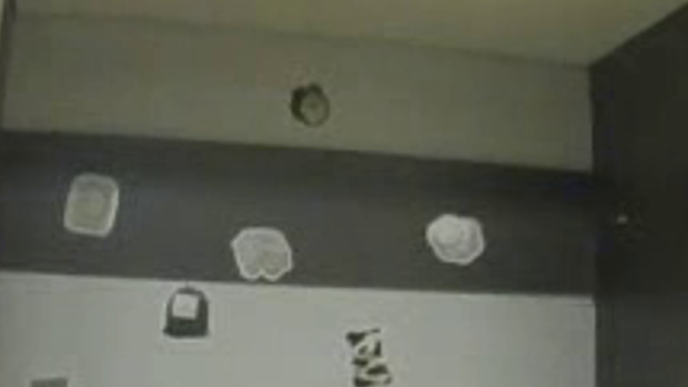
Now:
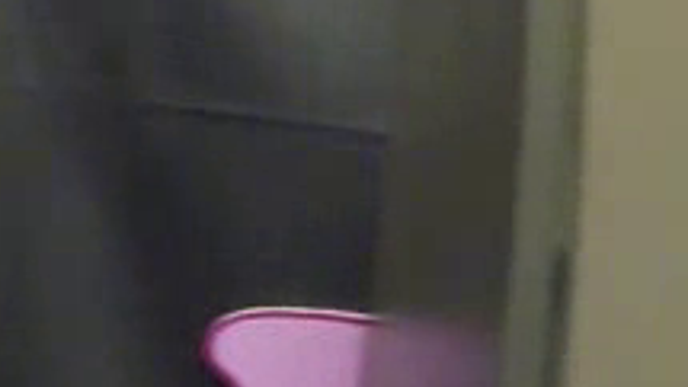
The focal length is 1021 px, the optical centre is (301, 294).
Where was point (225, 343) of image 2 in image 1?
out of view
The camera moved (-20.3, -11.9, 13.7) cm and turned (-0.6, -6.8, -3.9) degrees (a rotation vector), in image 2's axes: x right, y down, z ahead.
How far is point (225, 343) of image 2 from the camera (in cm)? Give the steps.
Match in image 1: out of view, so can't triangulate
Estimated depth ≈ 69.1 cm
